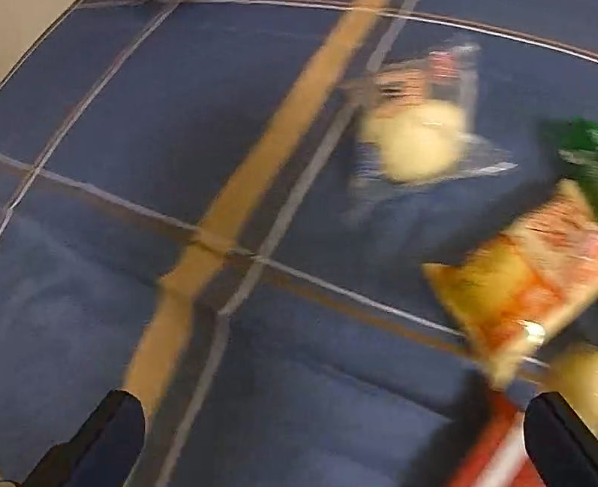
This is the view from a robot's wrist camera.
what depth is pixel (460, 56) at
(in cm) 22.6 centimetres.
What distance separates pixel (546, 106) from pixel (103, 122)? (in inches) 12.9 inches.
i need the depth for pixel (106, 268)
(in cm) 27.0 centimetres.
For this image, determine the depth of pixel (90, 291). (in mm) 265 millimetres.
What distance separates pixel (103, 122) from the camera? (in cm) 34.4 centimetres.
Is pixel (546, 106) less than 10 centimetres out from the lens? No.
